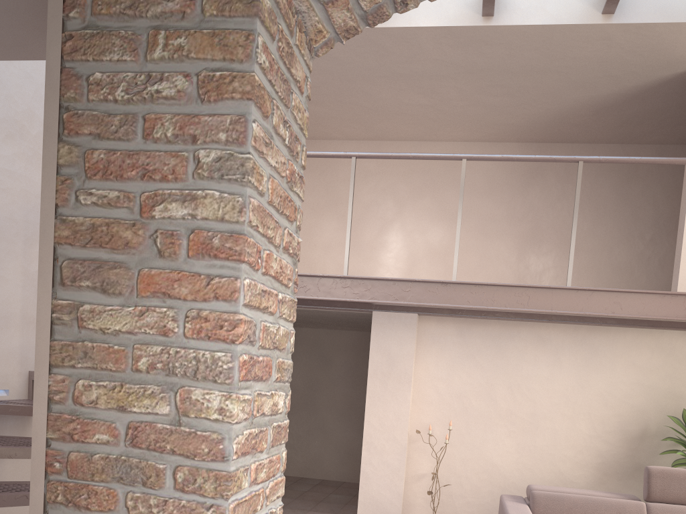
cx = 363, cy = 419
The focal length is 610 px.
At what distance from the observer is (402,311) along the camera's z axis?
5.52 m

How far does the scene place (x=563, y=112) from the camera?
6156 millimetres

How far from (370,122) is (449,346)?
3.03 metres

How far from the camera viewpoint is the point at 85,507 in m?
1.29

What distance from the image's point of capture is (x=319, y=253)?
747cm

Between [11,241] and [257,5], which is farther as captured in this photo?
[11,241]

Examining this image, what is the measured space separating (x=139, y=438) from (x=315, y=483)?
6.69 meters

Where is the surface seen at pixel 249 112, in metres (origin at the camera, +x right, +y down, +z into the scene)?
(-0.22, -0.60, 1.19)

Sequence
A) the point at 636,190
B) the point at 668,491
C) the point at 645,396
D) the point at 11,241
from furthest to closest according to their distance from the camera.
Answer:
the point at 636,190 > the point at 645,396 > the point at 668,491 > the point at 11,241

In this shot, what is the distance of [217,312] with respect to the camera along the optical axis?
47.9 inches

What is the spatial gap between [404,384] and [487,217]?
290cm

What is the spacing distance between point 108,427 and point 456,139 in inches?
269

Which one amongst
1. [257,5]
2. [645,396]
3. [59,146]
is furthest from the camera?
[645,396]

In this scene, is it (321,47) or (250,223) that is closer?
(250,223)

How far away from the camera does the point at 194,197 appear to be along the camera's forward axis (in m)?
1.21

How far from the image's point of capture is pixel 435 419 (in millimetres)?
5543

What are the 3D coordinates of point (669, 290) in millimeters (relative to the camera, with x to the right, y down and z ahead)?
(3445, -1454, 6837)

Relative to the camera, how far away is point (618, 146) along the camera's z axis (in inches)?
269

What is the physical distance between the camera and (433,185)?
23.6 feet

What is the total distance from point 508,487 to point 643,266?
3309mm

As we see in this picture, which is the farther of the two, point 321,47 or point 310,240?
point 310,240

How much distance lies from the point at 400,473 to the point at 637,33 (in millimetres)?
3993

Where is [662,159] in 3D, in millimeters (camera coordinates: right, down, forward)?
(2187, -1902, 4448)
